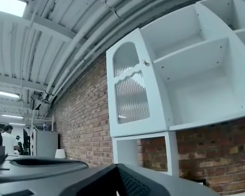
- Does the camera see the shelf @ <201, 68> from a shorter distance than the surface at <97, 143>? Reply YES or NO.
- YES.
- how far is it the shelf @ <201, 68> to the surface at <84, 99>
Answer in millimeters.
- Somewhere around 1449 millimeters.
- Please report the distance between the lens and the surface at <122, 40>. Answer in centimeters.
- Looks like 64.0 centimeters.
